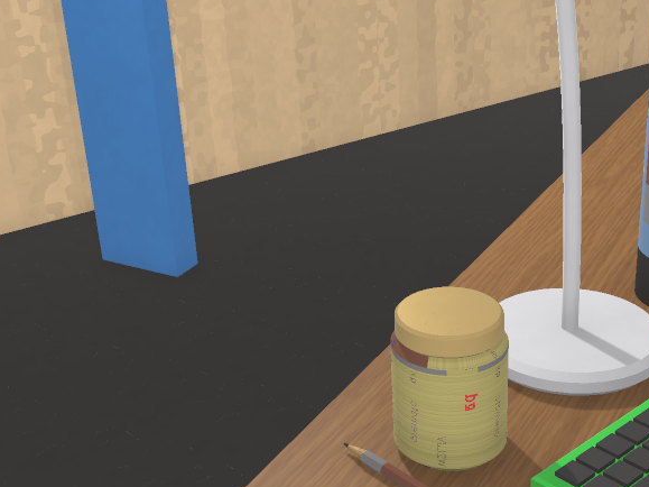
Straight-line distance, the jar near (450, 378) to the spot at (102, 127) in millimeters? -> roughly 2348 millimeters
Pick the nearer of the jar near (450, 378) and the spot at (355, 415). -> The closer one is the jar near (450, 378).
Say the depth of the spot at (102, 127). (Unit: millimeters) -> Roughly 2828 millimeters from the viewpoint.
